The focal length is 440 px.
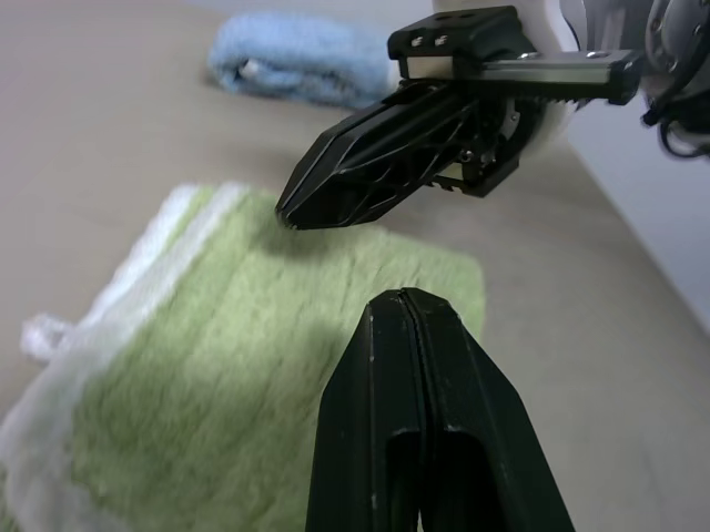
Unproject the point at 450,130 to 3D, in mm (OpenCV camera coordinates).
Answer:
(31, -45, 143)

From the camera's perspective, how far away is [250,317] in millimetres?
128

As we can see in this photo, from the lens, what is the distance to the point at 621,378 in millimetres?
174

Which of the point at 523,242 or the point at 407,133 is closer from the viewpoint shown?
the point at 407,133

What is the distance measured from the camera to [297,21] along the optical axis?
1.167 ft

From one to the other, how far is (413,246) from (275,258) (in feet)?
0.186

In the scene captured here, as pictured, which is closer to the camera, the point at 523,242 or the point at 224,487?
the point at 224,487

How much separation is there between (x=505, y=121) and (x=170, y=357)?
136 millimetres

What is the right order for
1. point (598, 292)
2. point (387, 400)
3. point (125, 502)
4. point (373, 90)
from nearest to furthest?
point (387, 400)
point (125, 502)
point (598, 292)
point (373, 90)

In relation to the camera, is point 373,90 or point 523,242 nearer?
point 523,242

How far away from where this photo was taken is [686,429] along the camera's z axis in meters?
0.159

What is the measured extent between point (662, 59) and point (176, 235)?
0.198 meters

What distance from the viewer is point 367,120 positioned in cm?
13.7

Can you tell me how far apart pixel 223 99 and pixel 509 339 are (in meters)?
0.270

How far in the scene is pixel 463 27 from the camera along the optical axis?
0.459ft

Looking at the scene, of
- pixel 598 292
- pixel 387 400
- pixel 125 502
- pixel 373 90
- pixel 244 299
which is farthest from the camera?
pixel 373 90

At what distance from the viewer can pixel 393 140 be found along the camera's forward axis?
0.434 ft

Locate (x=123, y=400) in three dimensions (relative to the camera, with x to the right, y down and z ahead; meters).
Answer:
(-0.055, 0.031, 0.102)

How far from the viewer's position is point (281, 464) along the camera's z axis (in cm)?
10.2

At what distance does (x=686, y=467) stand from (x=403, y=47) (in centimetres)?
17.5

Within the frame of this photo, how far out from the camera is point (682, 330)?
20.6 centimetres

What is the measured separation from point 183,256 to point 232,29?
27.2cm

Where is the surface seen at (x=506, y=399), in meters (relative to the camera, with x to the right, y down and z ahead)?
(0.022, 0.019, 0.064)
